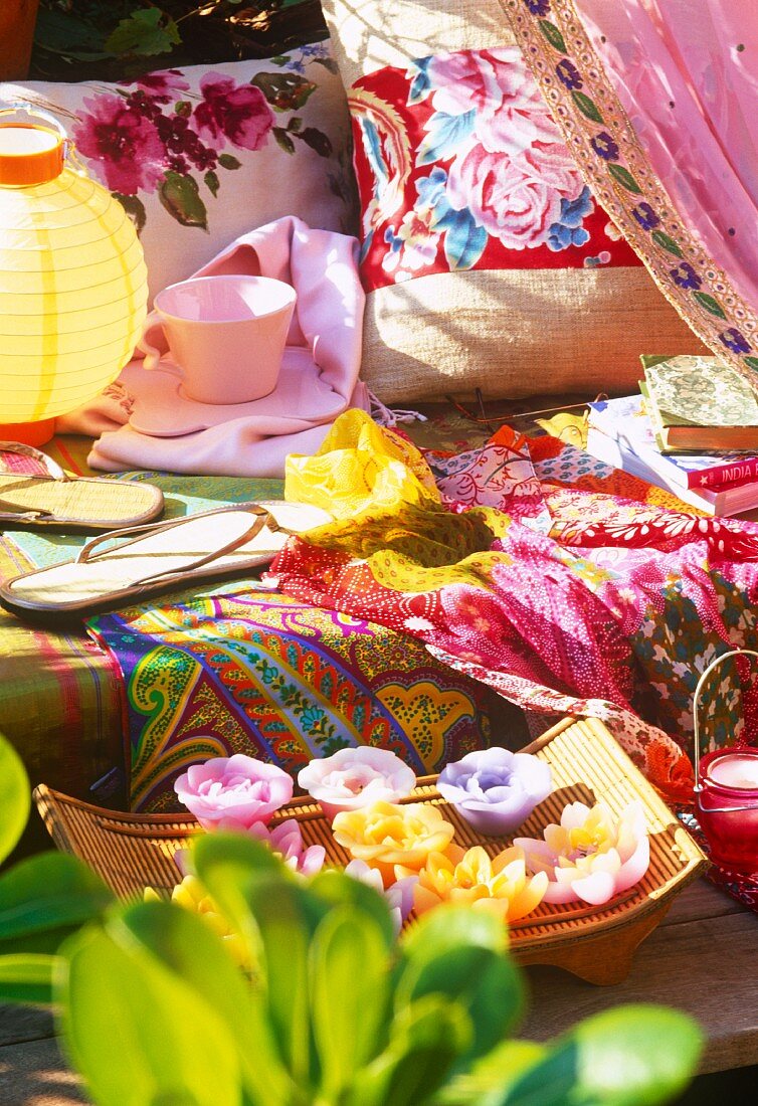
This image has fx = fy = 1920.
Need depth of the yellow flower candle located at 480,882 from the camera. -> 1114 mm.
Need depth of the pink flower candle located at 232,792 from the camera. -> 1168 mm.
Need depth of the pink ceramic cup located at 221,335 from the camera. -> 1651 mm.
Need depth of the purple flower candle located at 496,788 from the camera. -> 1188 mm.
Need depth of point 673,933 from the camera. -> 1184 mm.
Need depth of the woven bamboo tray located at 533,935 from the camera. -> 1099 mm.
